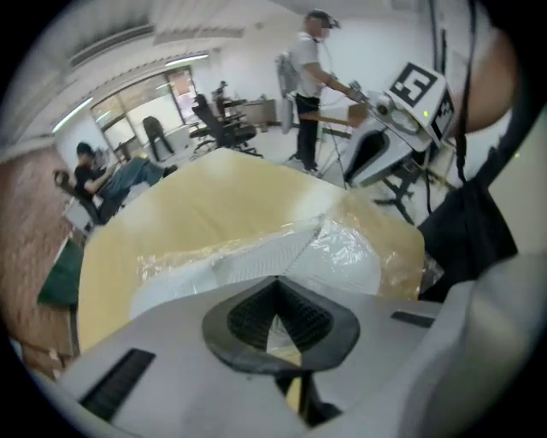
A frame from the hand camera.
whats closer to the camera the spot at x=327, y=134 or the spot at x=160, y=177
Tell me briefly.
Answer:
Should be the spot at x=160, y=177.
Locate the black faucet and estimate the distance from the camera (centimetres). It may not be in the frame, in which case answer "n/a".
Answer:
n/a
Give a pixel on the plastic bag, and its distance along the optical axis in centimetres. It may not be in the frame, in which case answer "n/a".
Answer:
x=363, y=248, 14.4 centimetres
